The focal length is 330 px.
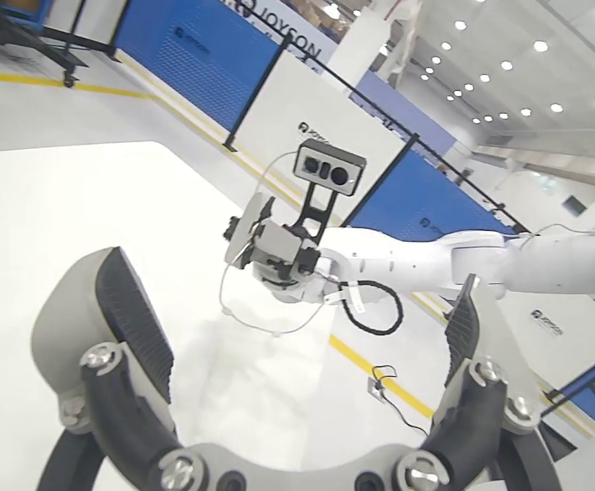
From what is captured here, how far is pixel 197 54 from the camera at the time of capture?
3072 mm

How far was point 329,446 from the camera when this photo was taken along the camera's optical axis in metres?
1.329

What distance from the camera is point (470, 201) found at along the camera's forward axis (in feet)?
9.708

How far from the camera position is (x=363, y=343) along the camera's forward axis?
6.942 feet

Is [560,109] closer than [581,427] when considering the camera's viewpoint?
No

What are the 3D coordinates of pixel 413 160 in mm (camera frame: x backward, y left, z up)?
(-2970, -1045, 768)

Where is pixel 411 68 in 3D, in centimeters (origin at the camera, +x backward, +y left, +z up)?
(-667.2, -231.8, 358.4)

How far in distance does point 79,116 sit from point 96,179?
1922 mm

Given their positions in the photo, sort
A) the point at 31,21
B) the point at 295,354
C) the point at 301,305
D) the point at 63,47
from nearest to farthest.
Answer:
the point at 295,354, the point at 301,305, the point at 31,21, the point at 63,47

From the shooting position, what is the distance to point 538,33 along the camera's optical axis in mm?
4583

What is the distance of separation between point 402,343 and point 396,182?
4.849 ft

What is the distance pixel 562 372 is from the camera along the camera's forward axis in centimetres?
339.0

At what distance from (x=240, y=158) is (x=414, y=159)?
5.425 feet

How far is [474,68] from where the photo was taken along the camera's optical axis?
6.079 metres

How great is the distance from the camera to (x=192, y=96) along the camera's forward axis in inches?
126.81

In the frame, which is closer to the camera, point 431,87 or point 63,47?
point 63,47

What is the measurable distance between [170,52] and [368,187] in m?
2.246

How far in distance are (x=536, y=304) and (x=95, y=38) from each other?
4987 millimetres

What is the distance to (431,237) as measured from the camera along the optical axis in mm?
3154

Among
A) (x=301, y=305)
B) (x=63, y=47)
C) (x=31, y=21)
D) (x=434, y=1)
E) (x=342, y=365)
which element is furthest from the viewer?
(x=434, y=1)

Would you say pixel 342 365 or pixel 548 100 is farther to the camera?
pixel 548 100

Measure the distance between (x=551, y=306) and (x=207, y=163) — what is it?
3.587 meters

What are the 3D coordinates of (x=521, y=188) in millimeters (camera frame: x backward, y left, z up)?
(-6142, -4293, 1095)
